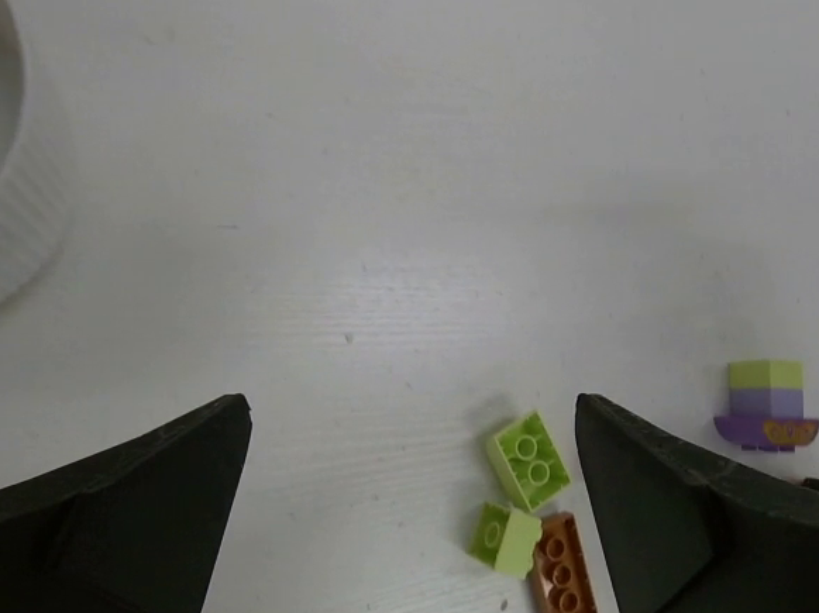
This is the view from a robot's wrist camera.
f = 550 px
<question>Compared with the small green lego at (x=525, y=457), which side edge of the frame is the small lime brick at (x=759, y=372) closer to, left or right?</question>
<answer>Right.</answer>
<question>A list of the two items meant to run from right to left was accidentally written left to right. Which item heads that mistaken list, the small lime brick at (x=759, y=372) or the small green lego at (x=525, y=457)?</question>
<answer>The small green lego.</answer>
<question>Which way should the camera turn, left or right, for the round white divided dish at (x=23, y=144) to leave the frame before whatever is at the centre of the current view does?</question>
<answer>Right.</answer>
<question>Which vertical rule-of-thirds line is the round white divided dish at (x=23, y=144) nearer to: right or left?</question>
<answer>Left.</answer>
